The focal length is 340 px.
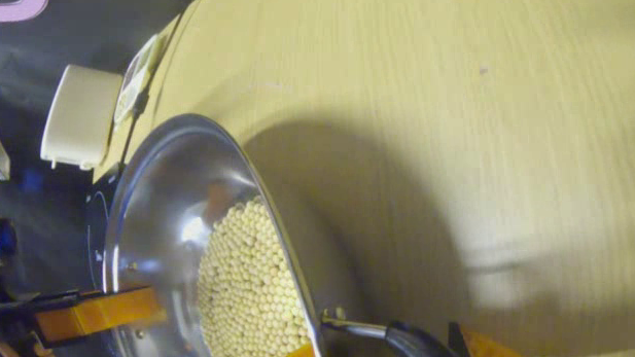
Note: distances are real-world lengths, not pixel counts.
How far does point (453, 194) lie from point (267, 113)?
0.16m

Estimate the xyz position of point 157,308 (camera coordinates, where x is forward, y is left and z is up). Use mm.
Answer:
(259, 156, -127)

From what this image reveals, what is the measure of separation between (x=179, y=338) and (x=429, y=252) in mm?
247

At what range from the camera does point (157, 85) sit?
1.523 feet

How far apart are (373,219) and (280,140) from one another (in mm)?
101

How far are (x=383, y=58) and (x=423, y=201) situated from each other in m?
0.10

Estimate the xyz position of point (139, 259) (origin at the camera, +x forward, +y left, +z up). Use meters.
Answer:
(0.263, 0.168, -0.077)

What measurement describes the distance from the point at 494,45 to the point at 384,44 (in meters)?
0.07

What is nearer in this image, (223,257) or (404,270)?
(404,270)

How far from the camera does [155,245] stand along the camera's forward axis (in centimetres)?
26.5

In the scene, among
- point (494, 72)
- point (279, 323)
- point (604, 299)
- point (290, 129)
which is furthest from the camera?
point (290, 129)

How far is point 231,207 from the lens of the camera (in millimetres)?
242

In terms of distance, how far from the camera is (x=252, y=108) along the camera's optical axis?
0.27m

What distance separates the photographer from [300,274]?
10.4 centimetres

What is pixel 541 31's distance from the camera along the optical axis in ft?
0.41

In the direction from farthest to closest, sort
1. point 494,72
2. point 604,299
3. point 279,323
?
point 279,323 → point 494,72 → point 604,299

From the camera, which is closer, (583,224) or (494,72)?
(583,224)

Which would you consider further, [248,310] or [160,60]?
[160,60]

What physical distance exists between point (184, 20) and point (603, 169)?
0.59m

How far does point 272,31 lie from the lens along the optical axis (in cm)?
27.8

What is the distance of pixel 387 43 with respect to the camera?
188 millimetres

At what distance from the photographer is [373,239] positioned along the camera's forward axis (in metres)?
0.17

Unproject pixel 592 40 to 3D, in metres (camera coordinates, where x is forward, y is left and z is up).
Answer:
(0.106, -0.127, 0.083)
